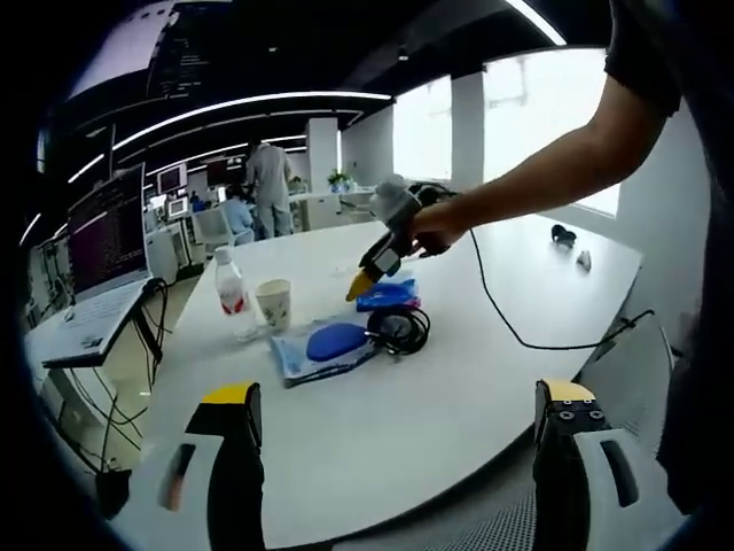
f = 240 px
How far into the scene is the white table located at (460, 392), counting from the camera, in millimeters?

299 mm

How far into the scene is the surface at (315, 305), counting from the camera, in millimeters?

512 mm

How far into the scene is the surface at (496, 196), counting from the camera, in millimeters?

294 mm

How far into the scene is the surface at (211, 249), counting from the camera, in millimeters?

2123 mm

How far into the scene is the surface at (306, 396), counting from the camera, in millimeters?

292 mm

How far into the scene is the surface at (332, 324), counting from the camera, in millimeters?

428 mm

